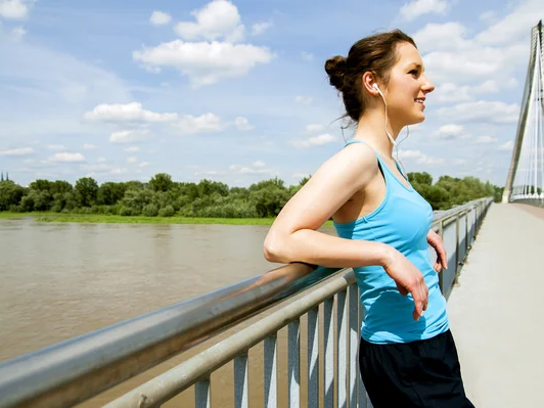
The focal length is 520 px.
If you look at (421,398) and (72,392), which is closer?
(72,392)

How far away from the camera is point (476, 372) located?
11.6 feet

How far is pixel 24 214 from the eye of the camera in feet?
261

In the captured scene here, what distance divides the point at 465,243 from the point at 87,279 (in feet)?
53.2

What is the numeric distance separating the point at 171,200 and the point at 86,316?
199 ft

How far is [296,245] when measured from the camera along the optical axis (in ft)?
4.29

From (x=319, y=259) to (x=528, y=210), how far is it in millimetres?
33953

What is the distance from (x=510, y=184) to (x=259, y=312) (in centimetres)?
6298

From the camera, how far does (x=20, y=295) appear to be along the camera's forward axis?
17.9 meters

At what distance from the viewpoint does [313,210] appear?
1.28 m

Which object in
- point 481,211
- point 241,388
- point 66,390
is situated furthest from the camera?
point 481,211

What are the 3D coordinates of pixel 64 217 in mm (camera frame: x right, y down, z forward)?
(-28770, 1848, 72464)

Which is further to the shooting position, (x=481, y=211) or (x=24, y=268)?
(x=24, y=268)

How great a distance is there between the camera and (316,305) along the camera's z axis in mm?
1593

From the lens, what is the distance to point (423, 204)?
146 cm

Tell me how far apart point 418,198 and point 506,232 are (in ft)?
43.1

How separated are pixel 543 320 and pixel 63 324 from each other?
12071 mm

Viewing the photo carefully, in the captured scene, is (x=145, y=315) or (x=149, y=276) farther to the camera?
(x=149, y=276)

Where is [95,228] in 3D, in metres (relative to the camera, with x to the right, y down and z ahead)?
(-18.48, 2.57, 54.67)

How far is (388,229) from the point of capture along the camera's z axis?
1.38 metres

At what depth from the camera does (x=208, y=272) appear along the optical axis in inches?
854

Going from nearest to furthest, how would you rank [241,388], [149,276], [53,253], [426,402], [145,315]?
[145,315], [241,388], [426,402], [149,276], [53,253]

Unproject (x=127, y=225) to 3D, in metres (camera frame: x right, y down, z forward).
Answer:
(-16.73, 2.48, 60.37)
